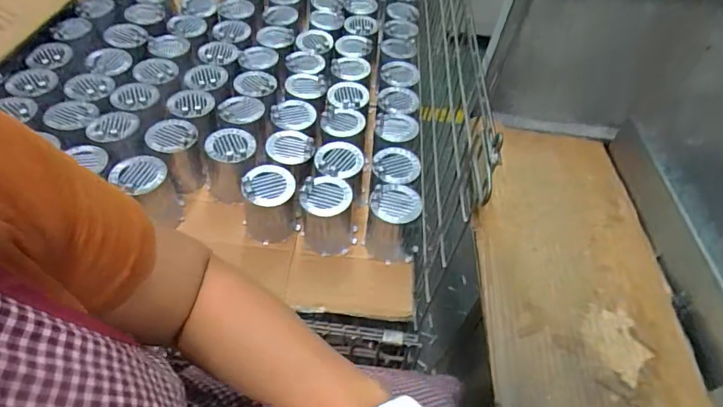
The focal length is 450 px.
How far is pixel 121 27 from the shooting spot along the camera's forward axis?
1.00 metres

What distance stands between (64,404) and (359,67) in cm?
86.9

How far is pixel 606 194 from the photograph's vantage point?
562 millimetres

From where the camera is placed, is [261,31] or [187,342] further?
[261,31]

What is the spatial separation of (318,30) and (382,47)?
0.526ft

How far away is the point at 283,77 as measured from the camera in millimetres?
974

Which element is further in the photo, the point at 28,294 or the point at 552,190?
the point at 552,190

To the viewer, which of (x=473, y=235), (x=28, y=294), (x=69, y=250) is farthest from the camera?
(x=473, y=235)

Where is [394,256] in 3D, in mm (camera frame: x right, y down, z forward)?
(57, 94, 783)

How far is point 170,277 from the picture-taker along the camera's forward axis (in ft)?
1.09

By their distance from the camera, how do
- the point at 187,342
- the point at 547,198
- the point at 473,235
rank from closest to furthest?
the point at 187,342
the point at 473,235
the point at 547,198

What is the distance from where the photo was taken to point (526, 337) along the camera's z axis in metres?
0.42

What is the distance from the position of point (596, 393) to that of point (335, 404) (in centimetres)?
24.7

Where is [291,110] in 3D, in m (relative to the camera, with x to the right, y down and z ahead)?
(-0.137, -0.182, 0.876)

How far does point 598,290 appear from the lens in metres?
0.47

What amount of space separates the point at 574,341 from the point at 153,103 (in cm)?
79.5

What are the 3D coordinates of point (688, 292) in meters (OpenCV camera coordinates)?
(0.332, 0.091, 0.454)

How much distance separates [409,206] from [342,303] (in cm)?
19.9

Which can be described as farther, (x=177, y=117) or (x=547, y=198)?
(x=177, y=117)

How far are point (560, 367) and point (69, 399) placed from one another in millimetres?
381

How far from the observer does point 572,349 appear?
42.2 cm

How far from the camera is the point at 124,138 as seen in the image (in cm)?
78.6

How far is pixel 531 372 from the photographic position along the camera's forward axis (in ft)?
1.32
